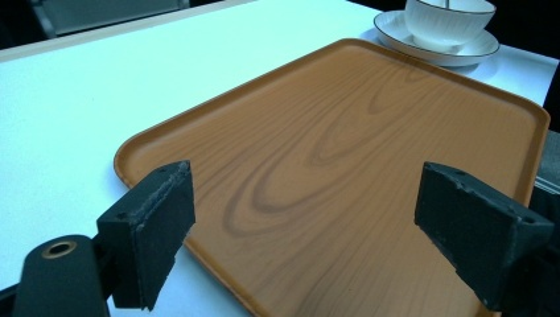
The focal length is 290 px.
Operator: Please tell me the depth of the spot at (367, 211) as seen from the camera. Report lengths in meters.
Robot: 0.215 m
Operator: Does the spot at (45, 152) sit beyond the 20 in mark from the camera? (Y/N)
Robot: N
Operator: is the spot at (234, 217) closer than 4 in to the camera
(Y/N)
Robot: N
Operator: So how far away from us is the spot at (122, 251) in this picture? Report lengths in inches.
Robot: 2.5 in
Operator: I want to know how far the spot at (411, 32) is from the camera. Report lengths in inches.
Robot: 16.4 in
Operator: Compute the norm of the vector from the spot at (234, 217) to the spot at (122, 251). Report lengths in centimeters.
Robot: 14.1 cm
